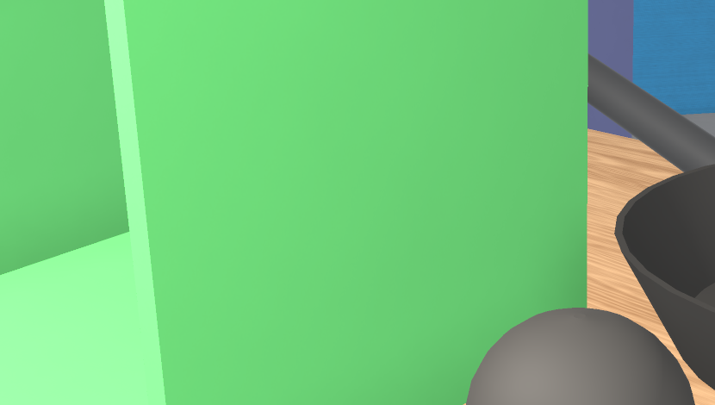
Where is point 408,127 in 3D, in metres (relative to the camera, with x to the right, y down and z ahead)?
(0.017, -0.024, 0.413)

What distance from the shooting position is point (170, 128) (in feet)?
1.117

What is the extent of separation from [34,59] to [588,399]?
343 millimetres

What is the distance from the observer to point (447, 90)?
0.425 m

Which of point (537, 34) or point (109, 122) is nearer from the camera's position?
point (537, 34)

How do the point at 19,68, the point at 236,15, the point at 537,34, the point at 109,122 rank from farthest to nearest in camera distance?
the point at 109,122 > the point at 19,68 > the point at 537,34 > the point at 236,15

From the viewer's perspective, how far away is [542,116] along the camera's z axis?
46.8cm

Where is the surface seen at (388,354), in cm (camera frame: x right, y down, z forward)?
(1.0, 5.0, 42.5)

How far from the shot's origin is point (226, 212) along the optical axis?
0.361m

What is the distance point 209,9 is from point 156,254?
6.7 cm

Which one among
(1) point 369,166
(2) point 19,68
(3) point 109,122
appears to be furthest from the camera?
(3) point 109,122

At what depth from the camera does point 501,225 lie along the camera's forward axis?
0.461m

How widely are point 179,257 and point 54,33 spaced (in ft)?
0.903

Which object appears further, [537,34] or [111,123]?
[111,123]

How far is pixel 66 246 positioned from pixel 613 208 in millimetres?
278

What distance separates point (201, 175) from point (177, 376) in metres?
0.057

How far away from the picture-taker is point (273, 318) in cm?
38.2

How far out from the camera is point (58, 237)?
2.013 feet

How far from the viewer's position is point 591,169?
736 millimetres

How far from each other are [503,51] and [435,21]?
0.040m

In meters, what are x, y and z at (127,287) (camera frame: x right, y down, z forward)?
(-0.102, 0.038, 0.570)

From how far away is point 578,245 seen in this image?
1.645 feet

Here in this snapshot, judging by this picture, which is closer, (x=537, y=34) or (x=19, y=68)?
(x=537, y=34)
